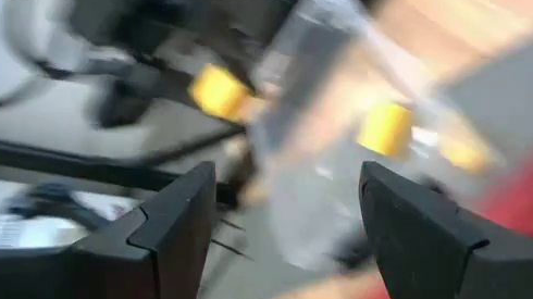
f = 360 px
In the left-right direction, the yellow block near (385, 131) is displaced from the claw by 5.7 inches right.
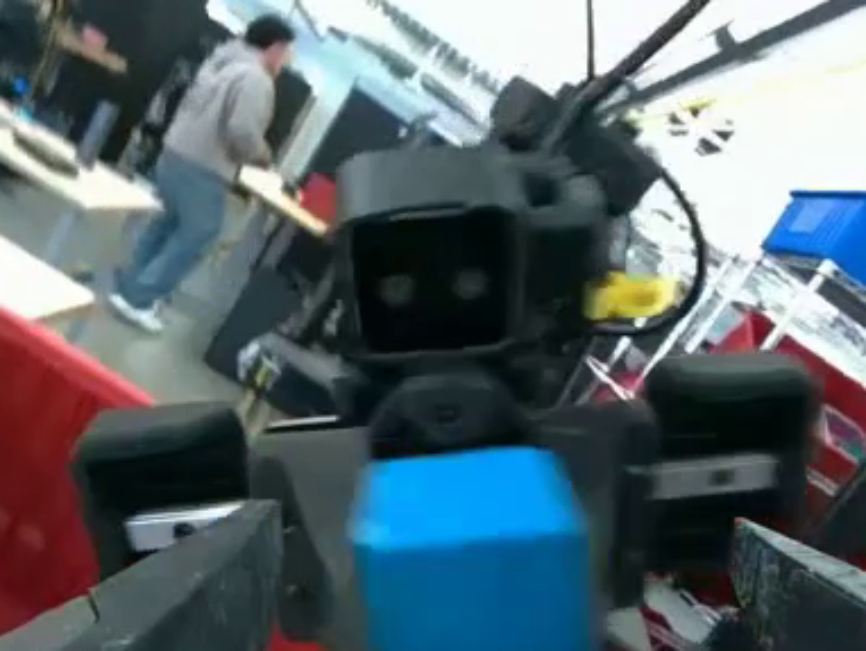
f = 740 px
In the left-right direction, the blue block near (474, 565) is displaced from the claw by 0.2 inches left.
